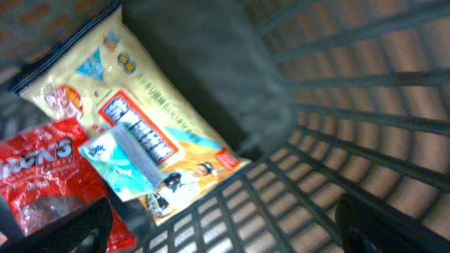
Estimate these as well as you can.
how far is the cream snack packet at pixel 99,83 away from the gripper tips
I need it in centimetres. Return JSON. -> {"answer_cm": 20.3}
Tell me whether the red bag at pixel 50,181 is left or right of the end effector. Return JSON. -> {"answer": "left"}
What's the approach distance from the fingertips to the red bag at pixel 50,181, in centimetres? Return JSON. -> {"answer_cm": 12.1}
